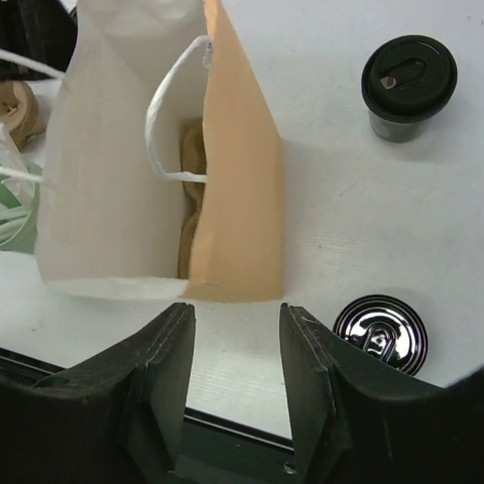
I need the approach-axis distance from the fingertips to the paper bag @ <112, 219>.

Looks like 14.9 cm.

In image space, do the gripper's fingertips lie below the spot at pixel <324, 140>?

Yes.

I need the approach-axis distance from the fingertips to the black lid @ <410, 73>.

Looks like 28.6 cm.

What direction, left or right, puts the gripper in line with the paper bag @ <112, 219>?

That's left.

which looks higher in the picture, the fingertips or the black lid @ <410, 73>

The black lid @ <410, 73> is higher in the picture.

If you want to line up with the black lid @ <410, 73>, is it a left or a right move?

Right.

